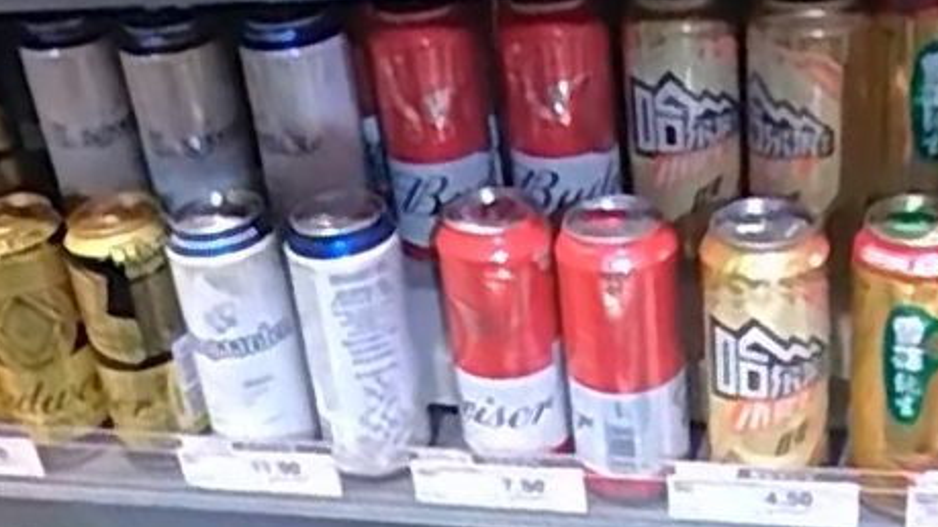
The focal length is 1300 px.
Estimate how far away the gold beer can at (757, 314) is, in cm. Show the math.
Edges: (766, 195), (764, 467)
Real size: about 14.7 cm
Size in pixels = sqrt((766 - 764)^2 + (467 - 195)^2) = 272 px
Depth = focal length * real size / size in pixels = 1300 * 14.7 / 272 = 70.3 cm
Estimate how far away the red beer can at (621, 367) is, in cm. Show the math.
Edges: (615, 193), (634, 502)
Real size: about 17.3 cm
Size in pixels = sqrt((634 - 615)^2 + (502 - 193)^2) = 310 px
Depth = focal length * real size / size in pixels = 1300 * 17.3 / 310 = 72.5 cm
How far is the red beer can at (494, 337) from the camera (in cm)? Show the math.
Edges: (488, 186), (513, 457)
Real size: about 15.7 cm
Size in pixels = sqrt((513 - 488)^2 + (457 - 186)^2) = 272 px
Depth = focal length * real size / size in pixels = 1300 * 15.7 / 272 = 75.0 cm
